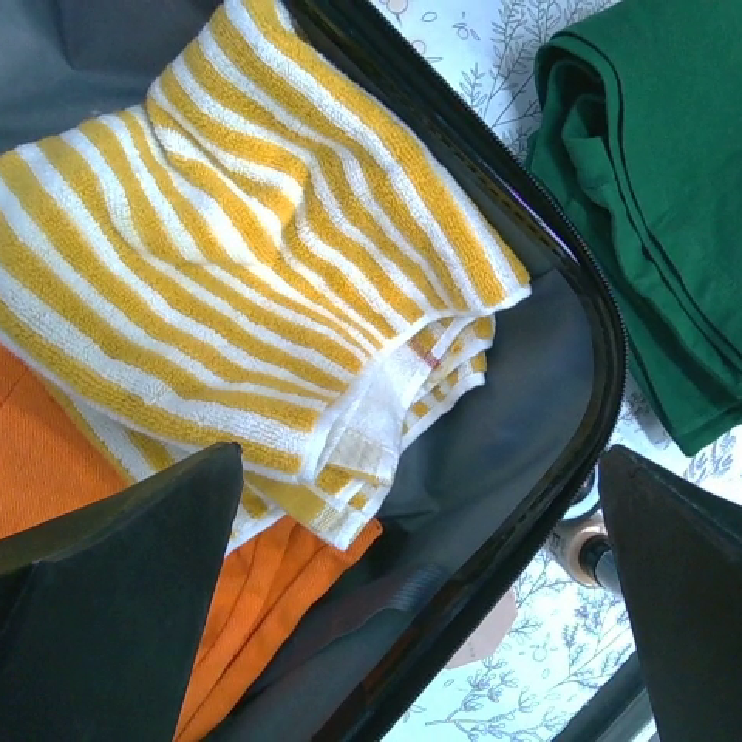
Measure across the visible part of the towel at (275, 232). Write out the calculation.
Real span ≈ 16.9 cm
Endpoints: (80, 425), (394, 116)
Span in pixels = √((394 − 80)² + (425 − 116)²) = 441 px
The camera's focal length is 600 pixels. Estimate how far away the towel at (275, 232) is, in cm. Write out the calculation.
Depth = focal length × real span ÷ span in pixels = 600 × 16.9 ÷ 441 = 23.0 cm
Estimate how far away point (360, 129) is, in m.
0.22
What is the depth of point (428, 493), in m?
0.31
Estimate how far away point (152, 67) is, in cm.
26.0
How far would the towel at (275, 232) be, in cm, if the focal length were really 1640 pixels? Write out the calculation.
Depth = focal length × real span ÷ span in pixels = 1640 × 16.9 ÷ 441 = 62.8 cm
